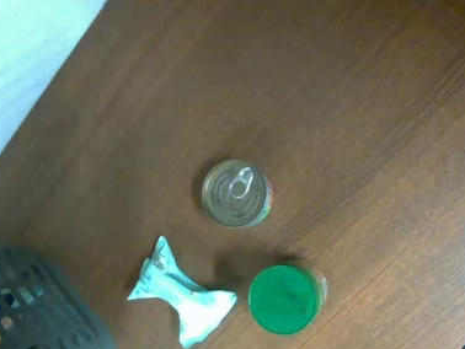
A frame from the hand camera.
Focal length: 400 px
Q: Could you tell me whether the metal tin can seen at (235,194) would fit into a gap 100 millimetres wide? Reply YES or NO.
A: YES
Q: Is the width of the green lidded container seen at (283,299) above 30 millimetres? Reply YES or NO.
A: YES
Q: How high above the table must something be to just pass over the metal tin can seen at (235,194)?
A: 33 millimetres
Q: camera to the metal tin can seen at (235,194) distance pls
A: 443 millimetres
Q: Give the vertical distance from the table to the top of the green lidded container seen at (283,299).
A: 84 millimetres
